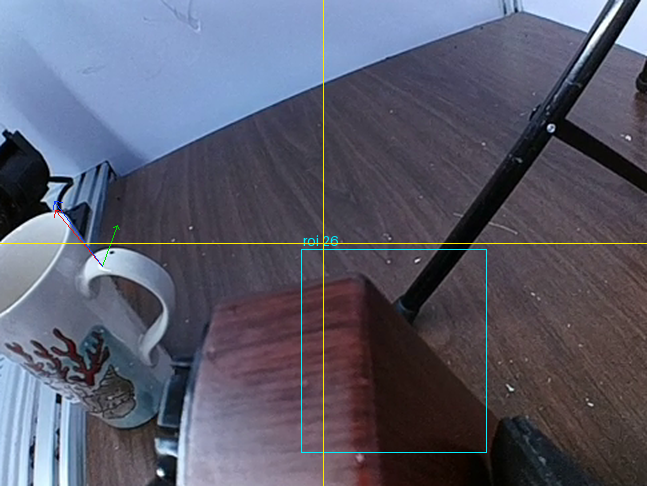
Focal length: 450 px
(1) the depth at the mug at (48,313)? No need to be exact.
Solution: 19 cm
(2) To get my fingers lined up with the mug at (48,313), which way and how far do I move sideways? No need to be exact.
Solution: left: 16 cm
